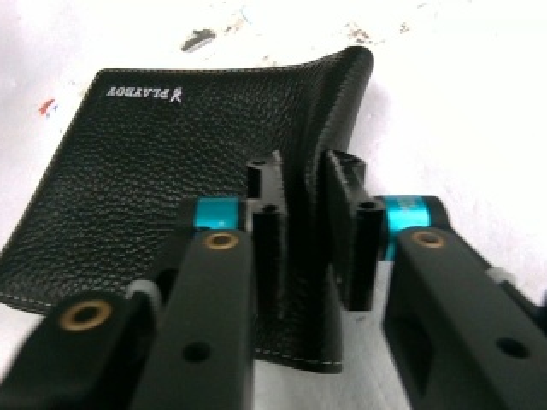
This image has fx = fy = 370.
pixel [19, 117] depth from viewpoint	7 inches.
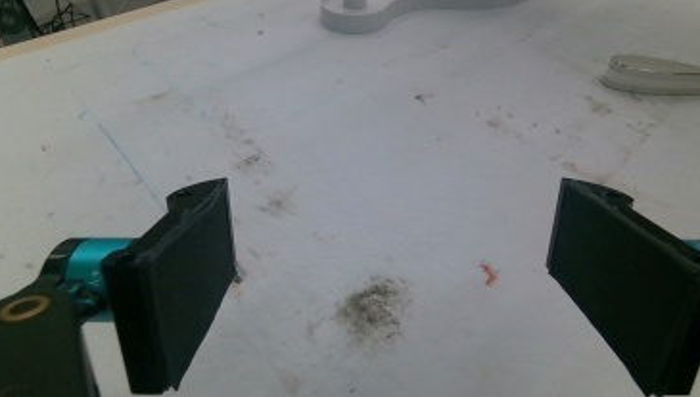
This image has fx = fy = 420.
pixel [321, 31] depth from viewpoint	14 inches.
